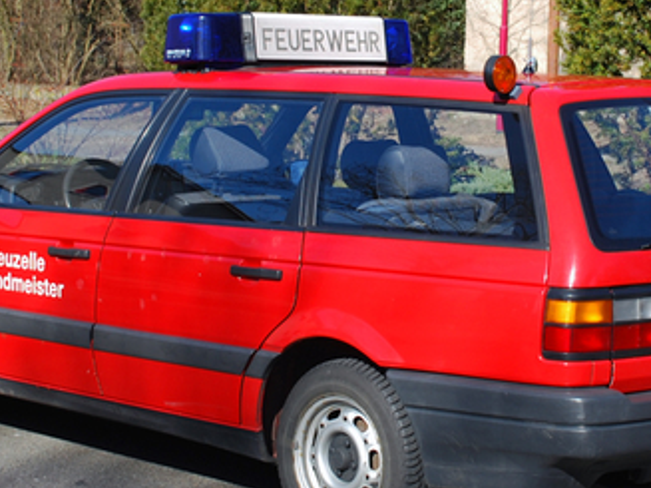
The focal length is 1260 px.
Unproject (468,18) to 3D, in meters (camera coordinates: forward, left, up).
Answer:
(31.39, -3.60, 5.65)

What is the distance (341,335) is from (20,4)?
83.6 ft

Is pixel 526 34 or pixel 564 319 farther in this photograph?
pixel 526 34

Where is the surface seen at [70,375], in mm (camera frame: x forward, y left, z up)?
(5231, 1049, -540)

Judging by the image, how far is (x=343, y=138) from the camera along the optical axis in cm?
462

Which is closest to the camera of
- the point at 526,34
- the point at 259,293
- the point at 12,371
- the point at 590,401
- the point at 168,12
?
the point at 590,401

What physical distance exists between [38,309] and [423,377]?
194 centimetres

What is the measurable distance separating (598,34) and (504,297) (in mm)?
3971

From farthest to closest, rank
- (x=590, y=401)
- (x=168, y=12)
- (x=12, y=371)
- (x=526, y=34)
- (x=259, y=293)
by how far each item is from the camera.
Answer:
1. (x=526, y=34)
2. (x=168, y=12)
3. (x=12, y=371)
4. (x=259, y=293)
5. (x=590, y=401)

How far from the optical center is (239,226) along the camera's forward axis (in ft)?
15.5

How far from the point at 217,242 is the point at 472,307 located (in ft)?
3.75

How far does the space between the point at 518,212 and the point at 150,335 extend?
1.62 metres

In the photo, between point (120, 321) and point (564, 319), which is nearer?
point (564, 319)

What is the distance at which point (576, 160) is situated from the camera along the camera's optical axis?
160 inches

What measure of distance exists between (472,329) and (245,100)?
1.48 meters

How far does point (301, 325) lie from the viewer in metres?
4.43

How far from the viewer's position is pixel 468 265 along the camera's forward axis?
4059 mm

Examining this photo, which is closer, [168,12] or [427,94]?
[427,94]

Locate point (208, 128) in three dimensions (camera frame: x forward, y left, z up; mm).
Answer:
(5052, 471, 464)

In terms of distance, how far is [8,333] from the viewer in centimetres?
541

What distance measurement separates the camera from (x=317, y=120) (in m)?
4.70

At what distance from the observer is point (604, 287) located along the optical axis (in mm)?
3864

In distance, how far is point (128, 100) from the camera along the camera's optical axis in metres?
5.38
